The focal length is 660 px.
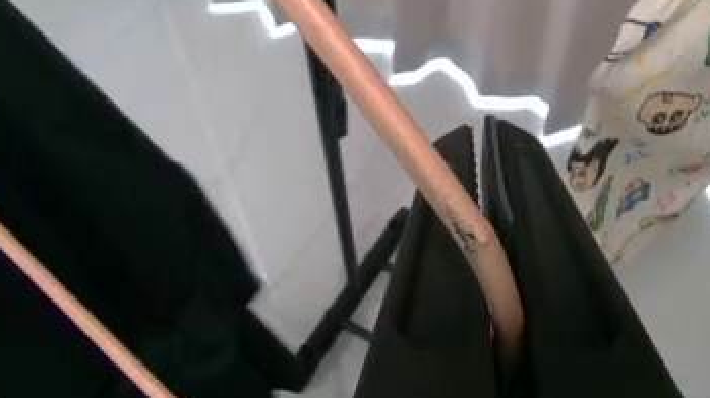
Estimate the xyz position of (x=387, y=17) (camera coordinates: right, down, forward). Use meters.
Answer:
(0.080, -0.435, 1.544)

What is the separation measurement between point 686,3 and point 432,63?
1.244m

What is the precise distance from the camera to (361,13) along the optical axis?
1585 mm

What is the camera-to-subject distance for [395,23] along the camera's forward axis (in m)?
1.515

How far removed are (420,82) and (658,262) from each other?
2.252 ft

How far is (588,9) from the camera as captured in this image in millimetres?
1208

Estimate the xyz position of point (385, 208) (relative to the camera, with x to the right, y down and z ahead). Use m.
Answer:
(0.067, 0.017, 1.376)

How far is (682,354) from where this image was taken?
1.141 meters

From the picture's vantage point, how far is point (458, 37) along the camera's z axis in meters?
1.490

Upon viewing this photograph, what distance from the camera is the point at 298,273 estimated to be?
1.300 meters

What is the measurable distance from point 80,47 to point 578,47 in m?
1.205

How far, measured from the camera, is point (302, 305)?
126.3 centimetres

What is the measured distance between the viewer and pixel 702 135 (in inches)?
18.88

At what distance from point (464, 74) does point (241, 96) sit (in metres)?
0.531

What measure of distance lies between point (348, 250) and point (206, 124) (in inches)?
21.97

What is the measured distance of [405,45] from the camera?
5.084 ft

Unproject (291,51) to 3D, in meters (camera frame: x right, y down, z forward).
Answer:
(-0.152, -0.366, 1.630)

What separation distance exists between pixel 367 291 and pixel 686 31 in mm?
955
